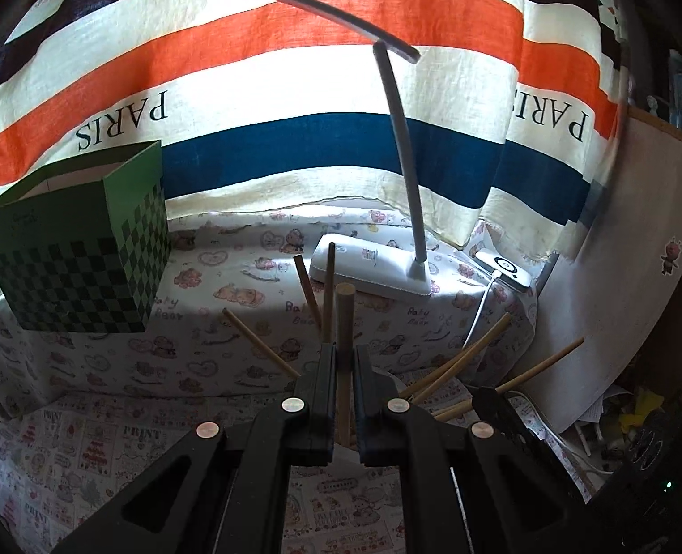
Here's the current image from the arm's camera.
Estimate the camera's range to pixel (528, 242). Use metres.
0.256
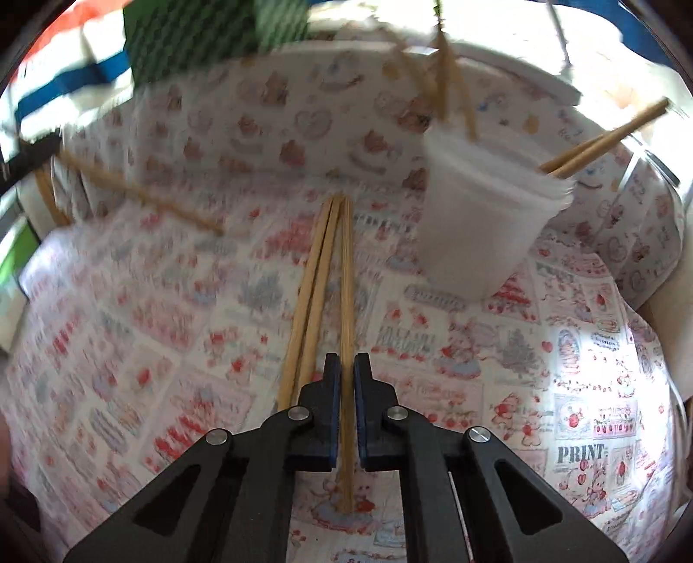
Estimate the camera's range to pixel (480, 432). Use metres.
0.065
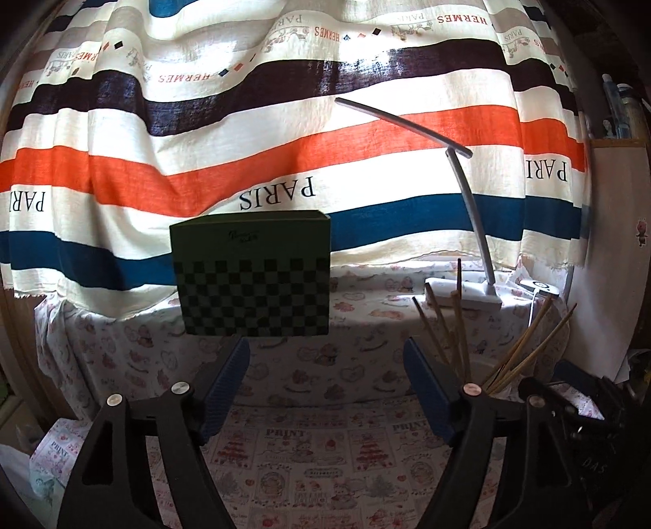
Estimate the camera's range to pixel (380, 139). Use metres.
0.356
